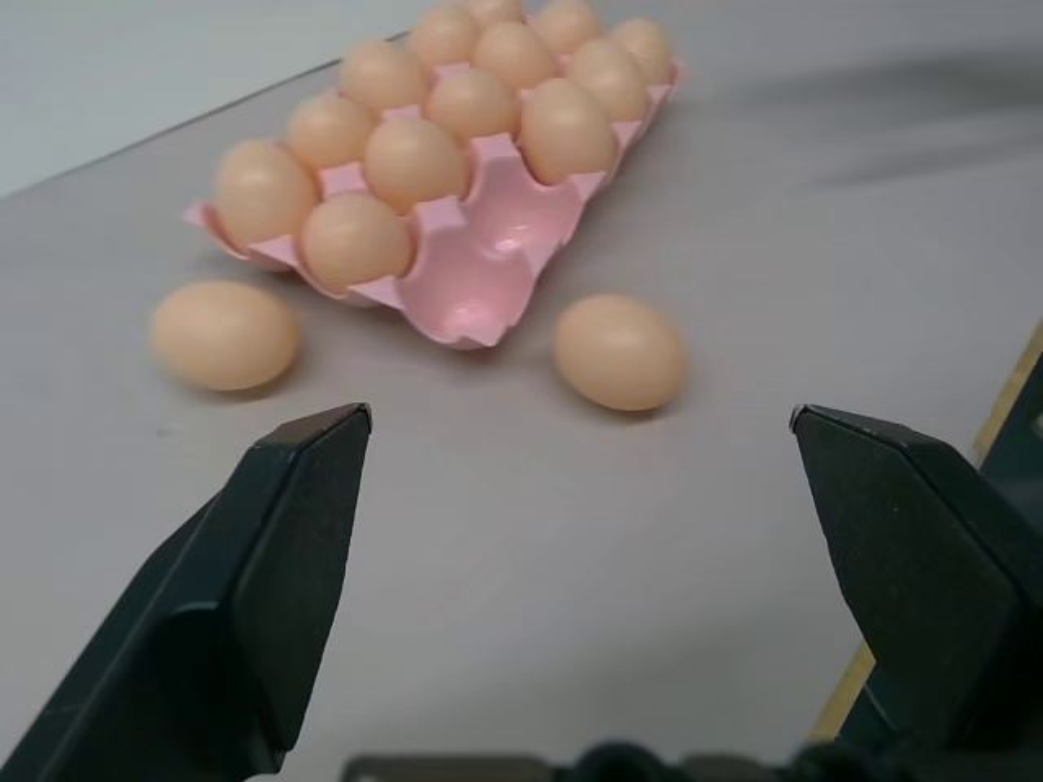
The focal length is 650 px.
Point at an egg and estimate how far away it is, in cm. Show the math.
Position in the image: (621, 354)
Opposite edges: (554, 352), (686, 352)
Apparent span = 686 - 554 = 132 px
Physical span: about 4.3 cm
Distance = focal length * physical span / apparent span = 650 * 4.3 / 132 = 21.2 cm
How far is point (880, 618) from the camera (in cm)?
8.0
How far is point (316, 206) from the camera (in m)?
0.243
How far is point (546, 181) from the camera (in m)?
0.267
